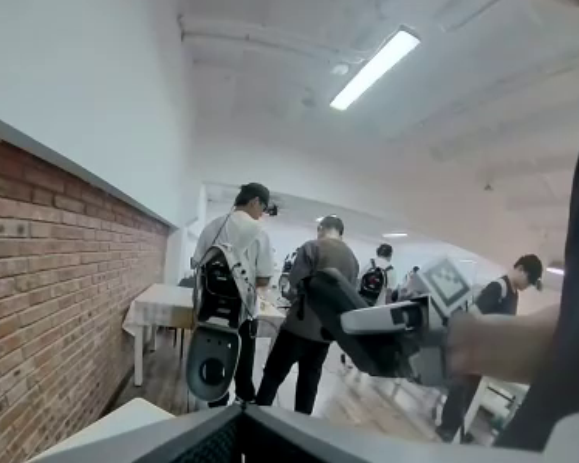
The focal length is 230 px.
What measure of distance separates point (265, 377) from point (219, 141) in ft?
9.81

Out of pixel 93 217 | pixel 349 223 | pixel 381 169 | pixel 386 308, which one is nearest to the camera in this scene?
pixel 386 308

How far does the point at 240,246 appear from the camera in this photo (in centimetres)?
131.9

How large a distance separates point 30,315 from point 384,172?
4401 mm

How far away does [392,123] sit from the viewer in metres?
3.57

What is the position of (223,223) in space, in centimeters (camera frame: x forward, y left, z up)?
(139.4, 39.0, 5.6)

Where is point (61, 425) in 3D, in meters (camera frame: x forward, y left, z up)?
(0.462, 0.951, -0.779)

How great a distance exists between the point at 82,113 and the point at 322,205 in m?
3.43

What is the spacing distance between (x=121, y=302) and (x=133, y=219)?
634 millimetres

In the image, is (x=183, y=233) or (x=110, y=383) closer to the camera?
(x=110, y=383)

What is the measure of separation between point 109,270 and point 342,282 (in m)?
1.39

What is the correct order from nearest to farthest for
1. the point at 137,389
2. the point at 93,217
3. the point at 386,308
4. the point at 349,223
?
the point at 386,308
the point at 93,217
the point at 137,389
the point at 349,223

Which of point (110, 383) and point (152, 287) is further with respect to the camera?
point (152, 287)

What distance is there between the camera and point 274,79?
8.624 feet

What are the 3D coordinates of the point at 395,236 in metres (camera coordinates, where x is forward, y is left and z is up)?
(4.945, -2.201, -0.035)

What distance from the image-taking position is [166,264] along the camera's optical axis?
2.78m

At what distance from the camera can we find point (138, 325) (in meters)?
1.37

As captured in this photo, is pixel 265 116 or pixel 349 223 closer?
pixel 265 116

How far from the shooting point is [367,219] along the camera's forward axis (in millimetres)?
4333

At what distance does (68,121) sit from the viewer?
0.51 meters

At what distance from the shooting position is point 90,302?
2.892 feet

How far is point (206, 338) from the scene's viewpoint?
119.4 centimetres

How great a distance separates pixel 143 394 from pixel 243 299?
3.923 ft
